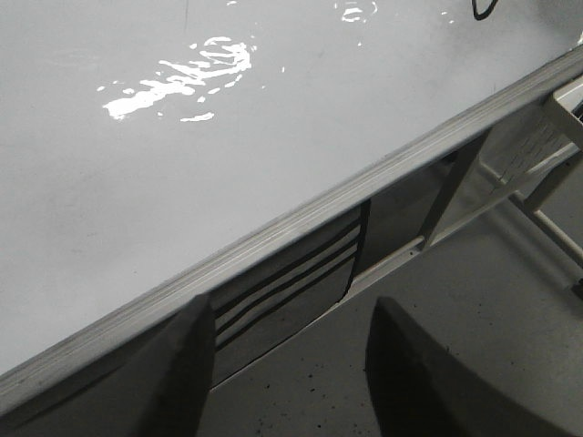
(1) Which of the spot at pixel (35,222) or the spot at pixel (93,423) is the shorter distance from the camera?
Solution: spot at pixel (93,423)
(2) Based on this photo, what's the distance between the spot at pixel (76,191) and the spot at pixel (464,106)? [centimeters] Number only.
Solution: 25.6
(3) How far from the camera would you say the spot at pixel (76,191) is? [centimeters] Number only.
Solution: 22.5
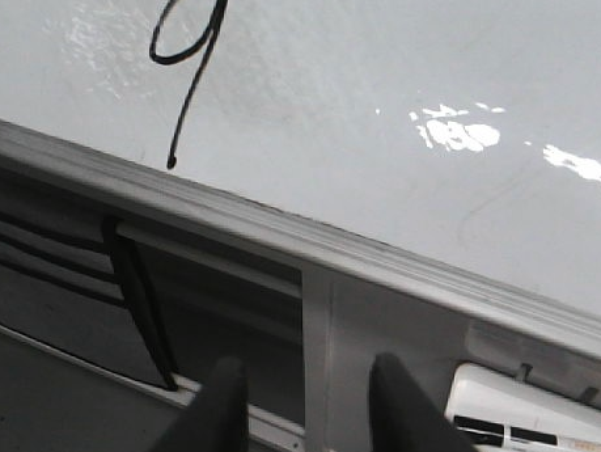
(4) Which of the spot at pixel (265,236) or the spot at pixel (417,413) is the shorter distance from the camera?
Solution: spot at pixel (417,413)
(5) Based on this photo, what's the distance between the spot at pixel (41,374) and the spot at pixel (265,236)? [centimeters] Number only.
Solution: 101.4
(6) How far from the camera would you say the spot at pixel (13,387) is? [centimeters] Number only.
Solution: 117.5
